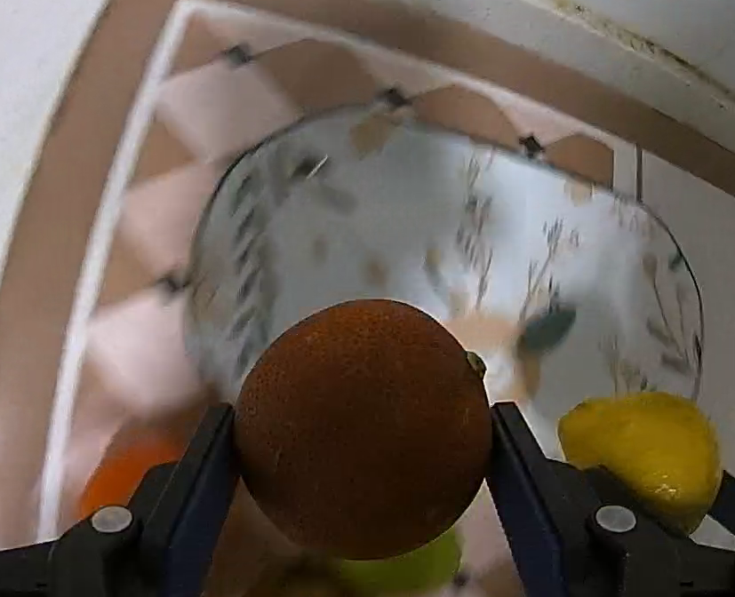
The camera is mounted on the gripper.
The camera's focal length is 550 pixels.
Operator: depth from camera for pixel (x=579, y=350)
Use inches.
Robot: 10.0 in
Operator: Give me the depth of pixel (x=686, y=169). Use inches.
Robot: 11.9 in
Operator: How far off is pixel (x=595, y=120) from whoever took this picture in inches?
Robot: 11.2 in
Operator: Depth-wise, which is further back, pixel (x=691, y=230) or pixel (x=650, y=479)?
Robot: pixel (x=691, y=230)
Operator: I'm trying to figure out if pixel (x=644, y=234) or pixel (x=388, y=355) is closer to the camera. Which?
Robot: pixel (x=388, y=355)
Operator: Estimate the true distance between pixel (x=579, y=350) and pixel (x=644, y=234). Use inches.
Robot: 3.0 in
